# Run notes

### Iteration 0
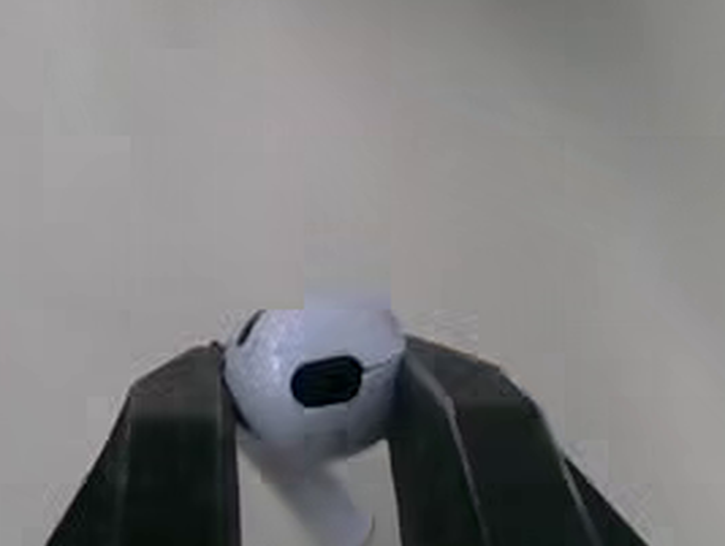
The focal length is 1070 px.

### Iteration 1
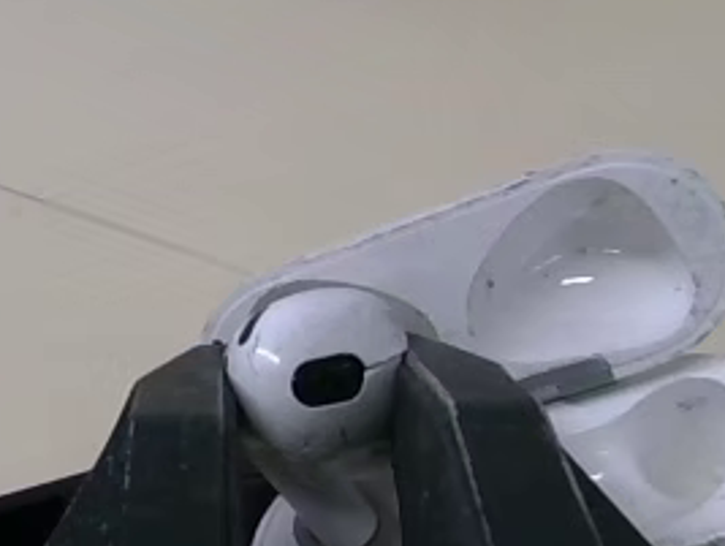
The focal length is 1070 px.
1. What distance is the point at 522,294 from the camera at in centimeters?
10.8 centimetres.
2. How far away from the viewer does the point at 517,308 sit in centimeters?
10.8 centimetres.
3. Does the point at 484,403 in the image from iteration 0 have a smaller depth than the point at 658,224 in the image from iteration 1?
Yes.
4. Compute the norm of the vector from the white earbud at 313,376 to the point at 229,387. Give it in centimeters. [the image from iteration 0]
0.8 centimetres.
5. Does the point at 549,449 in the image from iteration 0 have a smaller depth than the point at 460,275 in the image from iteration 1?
Yes.
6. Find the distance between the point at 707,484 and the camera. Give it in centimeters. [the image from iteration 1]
9.7 centimetres.
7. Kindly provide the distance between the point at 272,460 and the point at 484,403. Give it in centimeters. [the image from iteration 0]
2.4 centimetres.
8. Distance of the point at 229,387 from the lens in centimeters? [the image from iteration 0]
9.1 centimetres.
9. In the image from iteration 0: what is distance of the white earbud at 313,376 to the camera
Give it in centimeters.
9.3 centimetres.
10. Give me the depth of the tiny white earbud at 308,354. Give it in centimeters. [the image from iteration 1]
9.3 centimetres.
